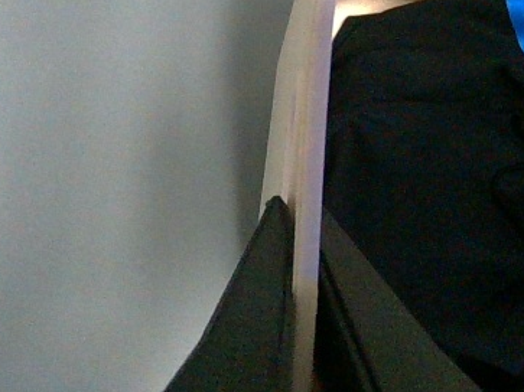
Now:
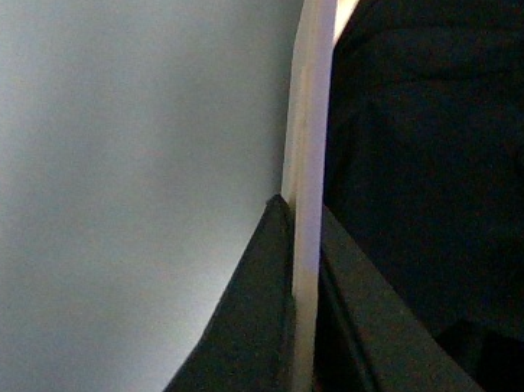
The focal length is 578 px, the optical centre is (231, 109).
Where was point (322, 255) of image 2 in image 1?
on the gripper
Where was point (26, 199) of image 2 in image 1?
out of view
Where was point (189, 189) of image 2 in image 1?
[98, 300]
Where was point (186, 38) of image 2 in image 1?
[82, 154]
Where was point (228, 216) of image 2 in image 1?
[138, 322]
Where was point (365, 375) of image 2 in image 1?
on the gripper
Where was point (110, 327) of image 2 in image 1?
out of view
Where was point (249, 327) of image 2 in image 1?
on the gripper
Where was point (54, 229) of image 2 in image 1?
out of view
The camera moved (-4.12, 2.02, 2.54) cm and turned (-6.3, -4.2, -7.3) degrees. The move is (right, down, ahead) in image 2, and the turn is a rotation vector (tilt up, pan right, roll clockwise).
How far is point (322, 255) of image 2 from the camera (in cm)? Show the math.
Match in image 1: it moves with the camera, so can't triangulate
Depth ≈ 8.1 cm
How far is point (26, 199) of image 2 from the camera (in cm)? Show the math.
Match in image 1: out of view, so can't triangulate
Depth ≈ 33.6 cm
